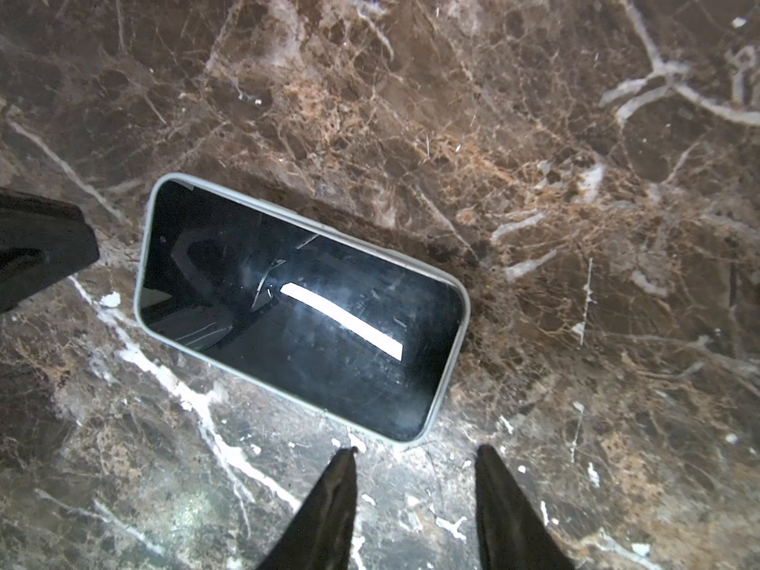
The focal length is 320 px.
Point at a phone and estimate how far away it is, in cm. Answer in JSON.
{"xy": [322, 315], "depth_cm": 14.3}
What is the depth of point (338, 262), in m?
0.140
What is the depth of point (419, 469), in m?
0.149
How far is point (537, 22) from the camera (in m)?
0.134
